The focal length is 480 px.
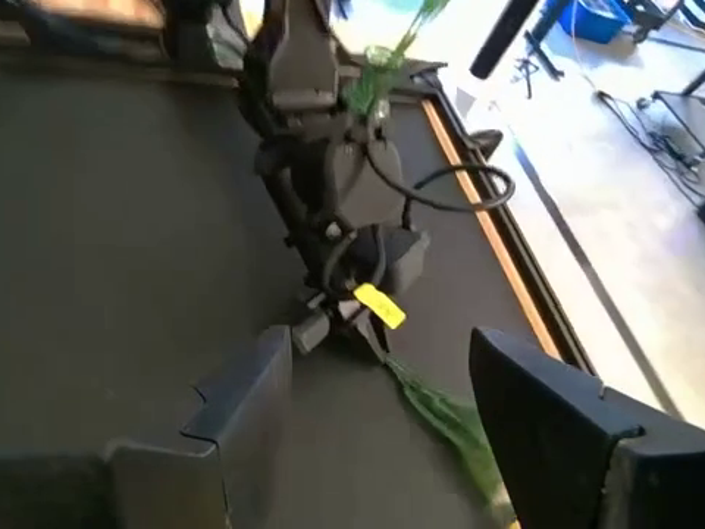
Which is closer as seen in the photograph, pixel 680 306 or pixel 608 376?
pixel 608 376

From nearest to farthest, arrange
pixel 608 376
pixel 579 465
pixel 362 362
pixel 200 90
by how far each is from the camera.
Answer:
pixel 579 465
pixel 362 362
pixel 200 90
pixel 608 376

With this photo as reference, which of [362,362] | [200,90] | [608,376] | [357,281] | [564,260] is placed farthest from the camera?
[564,260]

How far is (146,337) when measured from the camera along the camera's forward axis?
0.401 m

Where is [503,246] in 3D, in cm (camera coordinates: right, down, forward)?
(19.6, -2.4, 62.6)

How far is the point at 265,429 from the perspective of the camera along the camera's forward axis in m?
0.079

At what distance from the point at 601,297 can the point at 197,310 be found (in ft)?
6.979

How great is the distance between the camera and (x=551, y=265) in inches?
85.00

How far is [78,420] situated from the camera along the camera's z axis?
350 mm

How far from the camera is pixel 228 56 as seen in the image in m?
0.594

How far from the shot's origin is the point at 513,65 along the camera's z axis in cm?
315.2

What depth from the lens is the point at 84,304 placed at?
1.304 feet

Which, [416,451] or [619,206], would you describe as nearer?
[416,451]

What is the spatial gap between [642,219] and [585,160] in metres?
0.457

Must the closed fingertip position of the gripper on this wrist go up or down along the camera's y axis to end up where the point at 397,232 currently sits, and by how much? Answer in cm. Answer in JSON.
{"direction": "up", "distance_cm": 4.4}

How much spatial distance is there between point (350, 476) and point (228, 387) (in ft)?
1.187

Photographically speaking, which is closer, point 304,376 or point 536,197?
point 304,376

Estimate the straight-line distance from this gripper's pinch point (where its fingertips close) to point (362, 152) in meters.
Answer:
0.251

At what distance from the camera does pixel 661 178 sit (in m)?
2.986

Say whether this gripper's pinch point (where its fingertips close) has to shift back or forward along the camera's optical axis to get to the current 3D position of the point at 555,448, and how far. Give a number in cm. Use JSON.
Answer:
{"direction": "back", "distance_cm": 3.7}

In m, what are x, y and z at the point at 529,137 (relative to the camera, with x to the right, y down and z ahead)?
(1.008, -0.725, 2.727)

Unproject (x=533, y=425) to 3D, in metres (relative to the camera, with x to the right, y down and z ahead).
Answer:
(0.030, 0.027, 0.079)

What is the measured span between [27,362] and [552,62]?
381.4 cm

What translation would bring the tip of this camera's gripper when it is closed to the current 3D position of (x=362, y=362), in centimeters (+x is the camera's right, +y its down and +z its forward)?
(0.0, 7.6, 35.2)

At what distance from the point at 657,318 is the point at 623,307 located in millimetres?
191

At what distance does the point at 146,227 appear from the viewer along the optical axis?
1.505 ft

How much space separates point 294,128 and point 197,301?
0.183 metres
